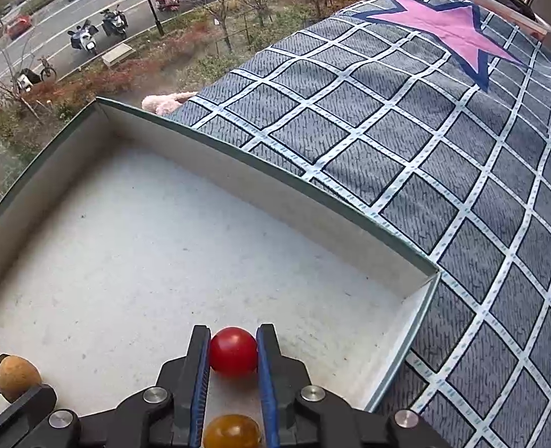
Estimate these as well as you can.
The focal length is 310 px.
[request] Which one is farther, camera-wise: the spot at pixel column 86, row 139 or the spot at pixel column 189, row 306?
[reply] Farther: the spot at pixel column 86, row 139
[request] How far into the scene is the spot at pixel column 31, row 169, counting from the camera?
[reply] I'd estimate 140 mm.
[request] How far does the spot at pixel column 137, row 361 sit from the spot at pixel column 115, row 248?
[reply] Looks like 60 mm.
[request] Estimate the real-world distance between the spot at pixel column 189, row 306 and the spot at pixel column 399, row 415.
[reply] approx 98 mm
